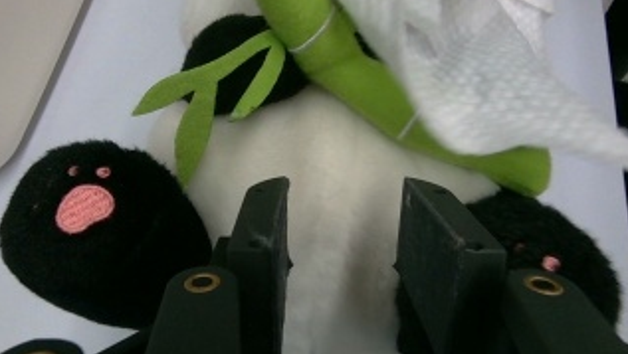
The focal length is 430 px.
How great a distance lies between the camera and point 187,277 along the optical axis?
70mm

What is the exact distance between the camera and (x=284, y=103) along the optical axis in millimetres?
151

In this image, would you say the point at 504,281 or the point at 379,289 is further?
the point at 379,289

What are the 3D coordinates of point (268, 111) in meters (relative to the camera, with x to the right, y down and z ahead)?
(-0.016, -0.023, 0.150)

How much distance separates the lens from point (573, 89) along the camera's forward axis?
251 millimetres

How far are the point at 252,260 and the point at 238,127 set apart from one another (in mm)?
84

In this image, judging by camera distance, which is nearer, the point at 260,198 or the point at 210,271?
the point at 210,271

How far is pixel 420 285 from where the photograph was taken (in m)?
0.090

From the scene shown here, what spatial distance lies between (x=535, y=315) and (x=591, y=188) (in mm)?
206

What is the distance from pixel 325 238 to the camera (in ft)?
0.428

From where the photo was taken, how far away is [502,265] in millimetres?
71

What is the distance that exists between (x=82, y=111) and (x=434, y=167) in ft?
0.685

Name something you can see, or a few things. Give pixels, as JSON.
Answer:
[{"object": "plush panda", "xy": [339, 175]}, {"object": "white wipe", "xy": [472, 66]}]

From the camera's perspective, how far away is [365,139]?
0.474 feet

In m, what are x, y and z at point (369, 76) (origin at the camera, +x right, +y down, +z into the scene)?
(0.018, -0.033, 0.141)

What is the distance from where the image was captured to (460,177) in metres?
0.141

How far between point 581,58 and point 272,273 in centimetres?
26.0

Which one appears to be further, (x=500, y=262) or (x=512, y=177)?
(x=512, y=177)
